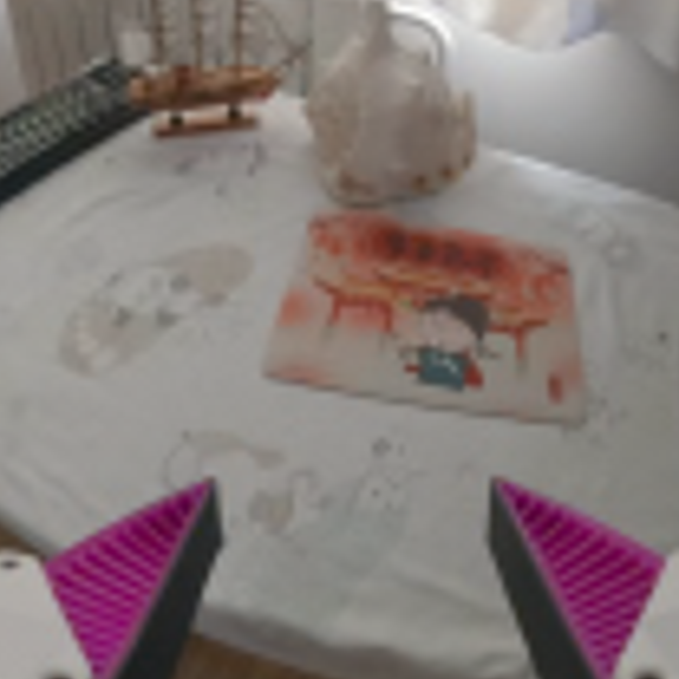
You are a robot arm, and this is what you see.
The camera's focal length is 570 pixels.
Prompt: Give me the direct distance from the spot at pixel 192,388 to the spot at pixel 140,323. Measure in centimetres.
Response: approx. 8.2 cm

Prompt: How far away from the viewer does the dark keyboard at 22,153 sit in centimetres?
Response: approx. 54.4 cm

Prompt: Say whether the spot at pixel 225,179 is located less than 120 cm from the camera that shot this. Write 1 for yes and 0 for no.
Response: 1

